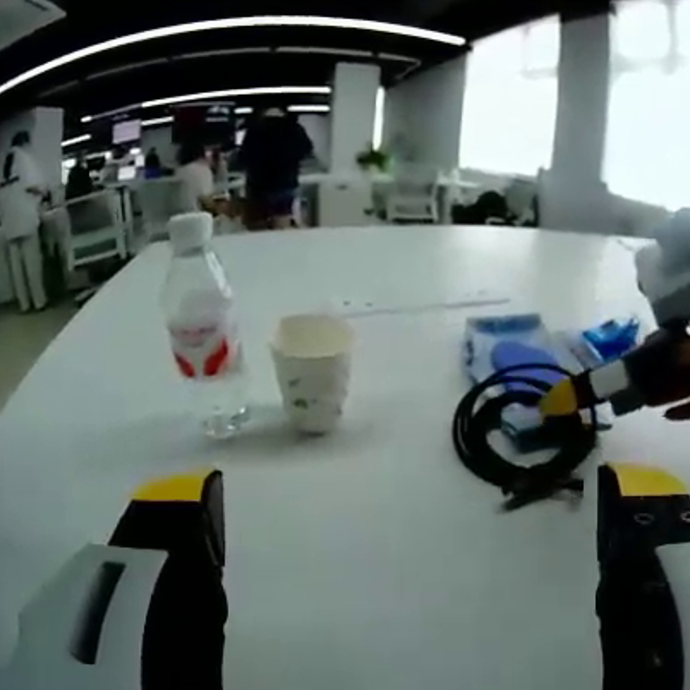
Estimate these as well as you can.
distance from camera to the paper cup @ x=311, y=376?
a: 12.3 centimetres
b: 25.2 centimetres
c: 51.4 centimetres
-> b
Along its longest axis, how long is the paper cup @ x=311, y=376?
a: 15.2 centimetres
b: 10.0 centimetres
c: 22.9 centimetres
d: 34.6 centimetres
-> b
